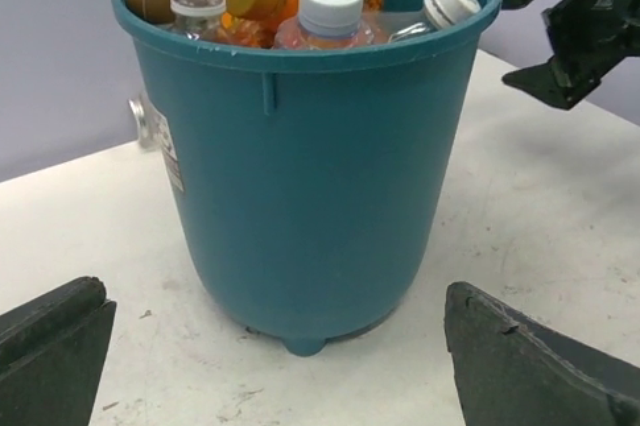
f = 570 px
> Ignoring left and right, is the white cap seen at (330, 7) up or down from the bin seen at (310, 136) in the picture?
up
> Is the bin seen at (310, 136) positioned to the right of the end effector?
yes
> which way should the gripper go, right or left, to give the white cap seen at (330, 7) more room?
left
